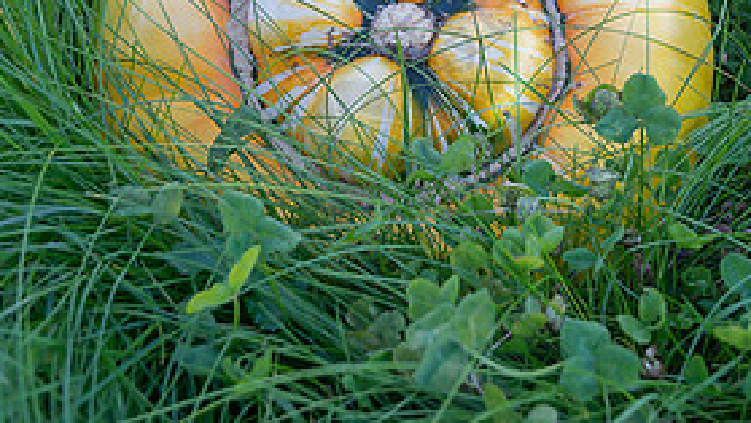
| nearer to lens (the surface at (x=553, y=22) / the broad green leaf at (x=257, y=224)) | the broad green leaf at (x=257, y=224) |
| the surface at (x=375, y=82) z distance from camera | 0.729 metres |
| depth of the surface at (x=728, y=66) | 0.828 metres |
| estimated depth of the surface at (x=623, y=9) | 0.756 metres |
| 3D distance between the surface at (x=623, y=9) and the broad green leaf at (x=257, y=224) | 0.198 metres |
